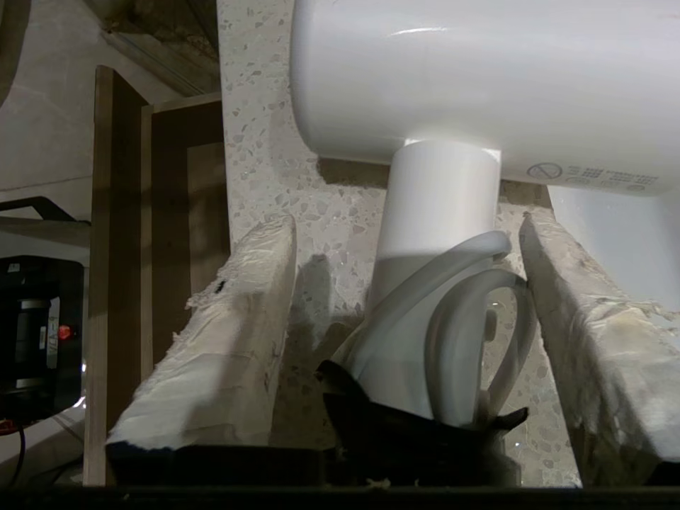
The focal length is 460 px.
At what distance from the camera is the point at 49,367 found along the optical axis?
809 mm

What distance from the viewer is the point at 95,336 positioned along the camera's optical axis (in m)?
0.591

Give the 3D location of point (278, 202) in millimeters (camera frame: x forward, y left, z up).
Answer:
(203, 26, 23)

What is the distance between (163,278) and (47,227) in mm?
291

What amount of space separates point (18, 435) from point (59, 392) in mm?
101

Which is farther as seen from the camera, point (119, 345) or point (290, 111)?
point (119, 345)

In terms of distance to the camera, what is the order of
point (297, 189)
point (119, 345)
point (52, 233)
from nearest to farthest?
1. point (297, 189)
2. point (119, 345)
3. point (52, 233)

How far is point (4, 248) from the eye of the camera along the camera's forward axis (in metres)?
0.818

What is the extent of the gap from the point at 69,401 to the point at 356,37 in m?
0.842

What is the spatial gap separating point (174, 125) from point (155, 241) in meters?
0.208

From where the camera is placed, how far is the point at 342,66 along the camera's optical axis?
0.483 feet

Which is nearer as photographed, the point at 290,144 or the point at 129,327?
the point at 290,144

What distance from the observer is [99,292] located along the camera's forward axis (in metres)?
0.604

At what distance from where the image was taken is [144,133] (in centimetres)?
74.2

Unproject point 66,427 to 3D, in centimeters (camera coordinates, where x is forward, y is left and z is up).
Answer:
(78.2, 44.8, -28.5)

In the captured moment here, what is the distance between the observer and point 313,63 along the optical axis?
0.149 m

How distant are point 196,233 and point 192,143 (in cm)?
16.0

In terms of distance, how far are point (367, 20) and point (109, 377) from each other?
57.0 cm

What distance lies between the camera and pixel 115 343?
1.973 ft

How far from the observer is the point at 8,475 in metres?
0.774

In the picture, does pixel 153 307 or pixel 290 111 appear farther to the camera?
pixel 153 307

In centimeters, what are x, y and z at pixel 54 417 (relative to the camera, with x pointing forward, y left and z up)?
(78.7, 47.1, -27.0)

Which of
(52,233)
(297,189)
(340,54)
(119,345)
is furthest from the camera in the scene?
(52,233)
